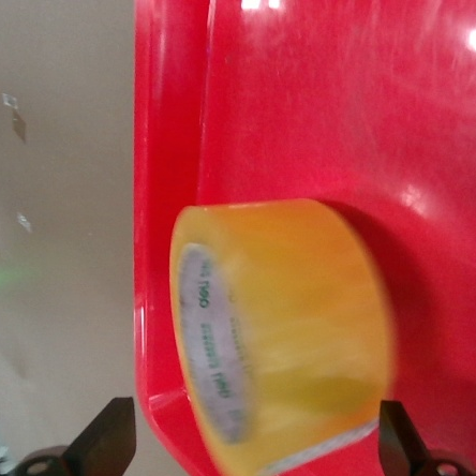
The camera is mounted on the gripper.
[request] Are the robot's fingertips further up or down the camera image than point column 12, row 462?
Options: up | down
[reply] up
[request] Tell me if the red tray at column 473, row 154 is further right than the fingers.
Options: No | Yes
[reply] Yes
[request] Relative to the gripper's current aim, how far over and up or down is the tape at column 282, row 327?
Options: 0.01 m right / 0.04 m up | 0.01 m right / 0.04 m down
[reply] 0.01 m right / 0.04 m up
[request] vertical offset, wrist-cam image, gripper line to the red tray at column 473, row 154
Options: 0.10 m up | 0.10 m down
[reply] 0.10 m up
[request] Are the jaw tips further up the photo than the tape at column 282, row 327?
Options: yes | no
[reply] no
